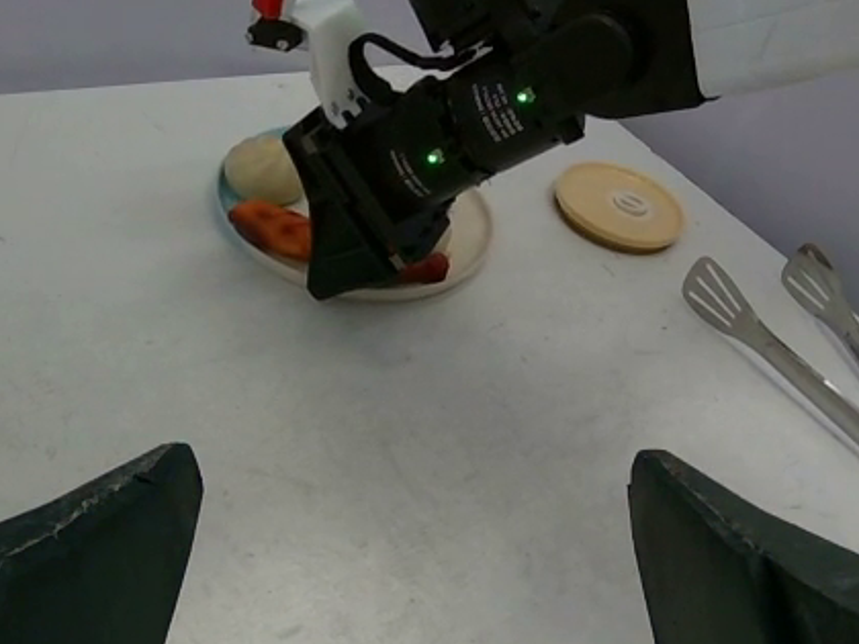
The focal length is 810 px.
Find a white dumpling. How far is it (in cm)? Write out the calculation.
Pixel: (260, 172)
Edges: (246, 140), (272, 202)
Size in the image = sqrt((272 - 246)^2 + (202 - 140)^2) = 67 px
Actual size ≈ 4.7 cm
Depth = focal length * actual size / size in the image = 810 * 4.7 / 67 = 56.8 cm
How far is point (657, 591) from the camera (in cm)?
13.0
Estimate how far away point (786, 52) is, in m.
0.295
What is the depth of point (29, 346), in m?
0.450
